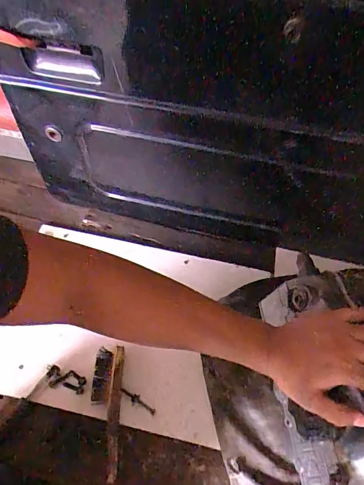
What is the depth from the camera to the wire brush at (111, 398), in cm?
66.5
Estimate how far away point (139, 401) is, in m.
0.68
